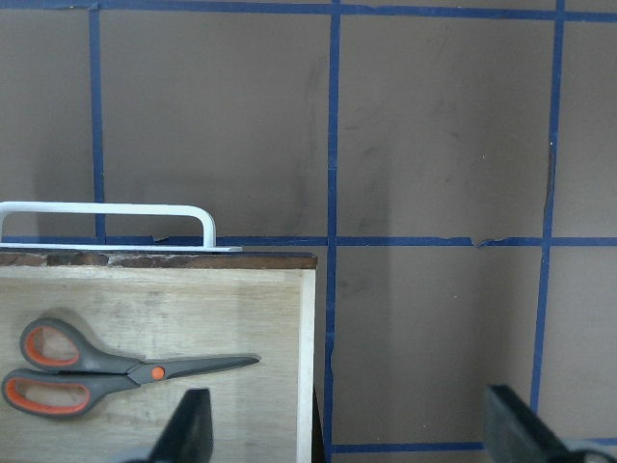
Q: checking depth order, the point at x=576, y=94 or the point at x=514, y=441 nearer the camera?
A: Pretty sure it's the point at x=514, y=441.
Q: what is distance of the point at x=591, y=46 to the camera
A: About 47.5cm.
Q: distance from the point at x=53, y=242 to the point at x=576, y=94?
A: It comes to 58.2cm.
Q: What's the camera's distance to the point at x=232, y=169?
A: 47.2cm or so.
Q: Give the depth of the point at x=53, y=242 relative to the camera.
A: Somewhere near 47.2cm.
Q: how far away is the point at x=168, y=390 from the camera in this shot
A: The point at x=168, y=390 sits about 36.7cm away.
